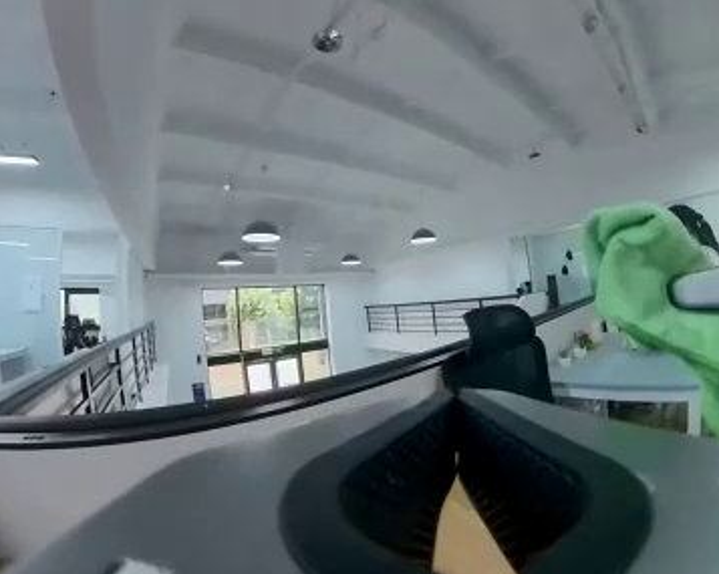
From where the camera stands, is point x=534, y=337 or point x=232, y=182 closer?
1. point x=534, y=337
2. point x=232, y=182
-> 1
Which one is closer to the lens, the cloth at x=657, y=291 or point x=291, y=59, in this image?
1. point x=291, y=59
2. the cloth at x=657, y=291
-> 2
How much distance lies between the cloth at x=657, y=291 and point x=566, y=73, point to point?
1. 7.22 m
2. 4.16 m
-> 2
